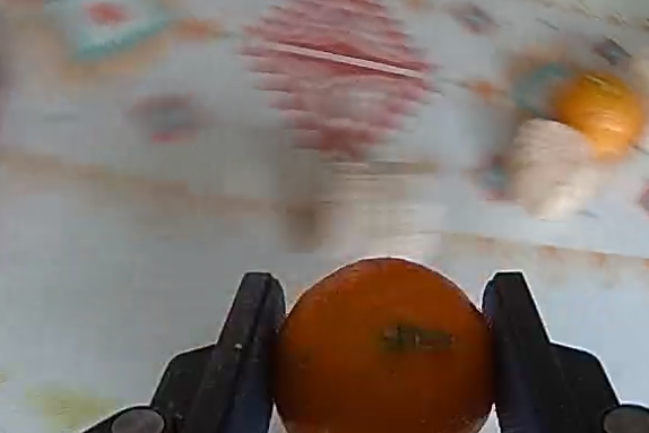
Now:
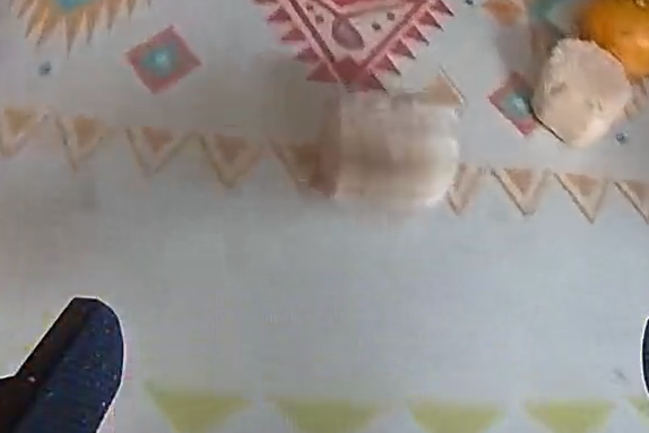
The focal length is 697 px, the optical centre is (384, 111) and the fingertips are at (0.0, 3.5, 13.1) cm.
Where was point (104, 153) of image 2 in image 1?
[110, 198]
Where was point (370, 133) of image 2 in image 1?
[357, 198]
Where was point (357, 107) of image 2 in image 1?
[346, 174]
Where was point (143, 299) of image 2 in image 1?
[146, 333]
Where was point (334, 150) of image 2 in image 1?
[323, 212]
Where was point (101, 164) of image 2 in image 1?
[107, 208]
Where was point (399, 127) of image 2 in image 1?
[384, 193]
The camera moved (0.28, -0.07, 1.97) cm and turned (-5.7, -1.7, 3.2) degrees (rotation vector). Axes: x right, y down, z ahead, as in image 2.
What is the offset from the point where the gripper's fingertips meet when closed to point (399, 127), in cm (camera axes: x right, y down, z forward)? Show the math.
Match in image 1: (384, 193)
Lens distortion: small
Corrected for the turn = (384, 193) rotated by (5.7, 1.7, -3.2) degrees = (407, 123)
Parallax in x = 407 − 399 = 8 px, too small to triangulate
Estimated depth ≈ 17.2 cm
Right of the camera = (x − centre x) × depth / focal length = (399 − 384) × 17.2 / 697 = 0.4 cm
Down from the camera = (y − centre y) × depth / focal length = (127 − 111) × 17.2 / 697 = 0.4 cm
Offset = (right, down, depth) − fingertips = (0.4, 0.4, 17.2) − (0.0, 3.5, 13.1) = (0.4, -3.1, 4.1) cm
Between the fingers? no
